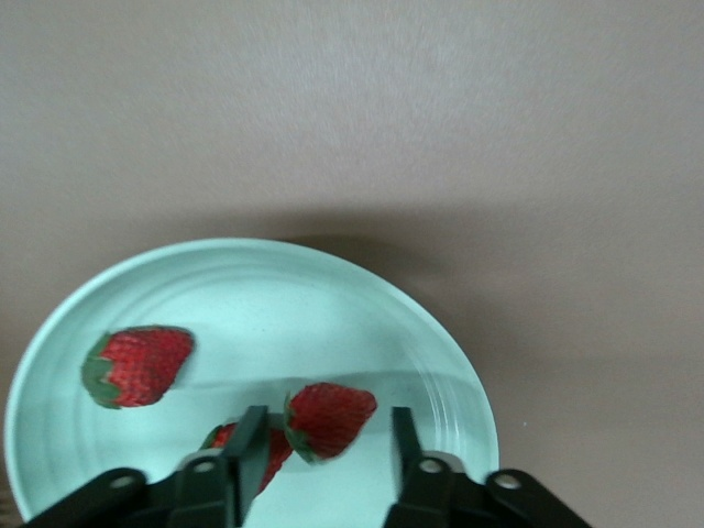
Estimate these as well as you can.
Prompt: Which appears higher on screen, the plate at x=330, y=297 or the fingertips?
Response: the plate at x=330, y=297

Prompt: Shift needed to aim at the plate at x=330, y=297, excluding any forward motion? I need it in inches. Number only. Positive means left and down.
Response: (0.0, -2.0)

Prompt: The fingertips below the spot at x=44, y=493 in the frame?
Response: no

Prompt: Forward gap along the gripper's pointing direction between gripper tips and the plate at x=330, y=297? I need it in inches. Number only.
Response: 0.5

